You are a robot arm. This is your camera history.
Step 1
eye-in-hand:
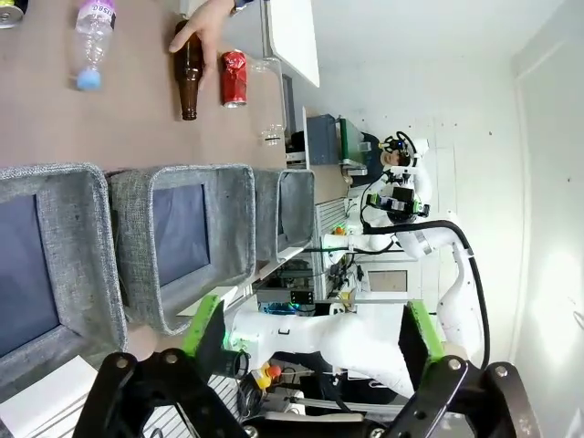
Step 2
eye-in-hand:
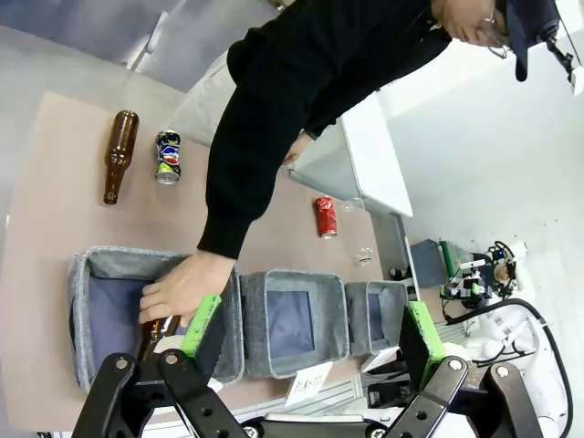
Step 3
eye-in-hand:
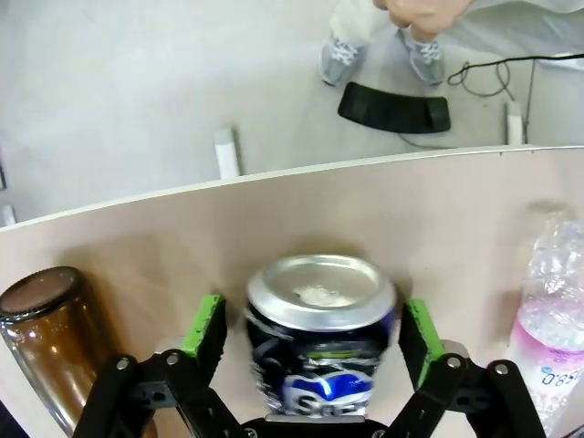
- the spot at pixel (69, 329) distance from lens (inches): 4.0
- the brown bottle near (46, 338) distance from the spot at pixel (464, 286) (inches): 7.1
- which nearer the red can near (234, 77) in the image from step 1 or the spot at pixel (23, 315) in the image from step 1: spot at pixel (23, 315) in the image from step 1
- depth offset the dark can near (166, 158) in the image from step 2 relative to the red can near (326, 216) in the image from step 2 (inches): -13.5
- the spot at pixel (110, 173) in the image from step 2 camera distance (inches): 20.9
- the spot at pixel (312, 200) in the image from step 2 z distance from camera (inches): 39.5
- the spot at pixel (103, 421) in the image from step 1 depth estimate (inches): 2.7
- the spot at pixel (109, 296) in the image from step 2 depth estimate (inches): 19.0
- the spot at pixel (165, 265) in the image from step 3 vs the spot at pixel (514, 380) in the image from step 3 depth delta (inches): 1.9
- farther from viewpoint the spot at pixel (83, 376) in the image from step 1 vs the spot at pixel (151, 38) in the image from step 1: spot at pixel (151, 38) in the image from step 1
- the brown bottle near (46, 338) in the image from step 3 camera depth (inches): 3.7
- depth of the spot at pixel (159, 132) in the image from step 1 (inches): 18.1
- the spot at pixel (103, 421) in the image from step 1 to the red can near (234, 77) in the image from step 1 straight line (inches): 26.1
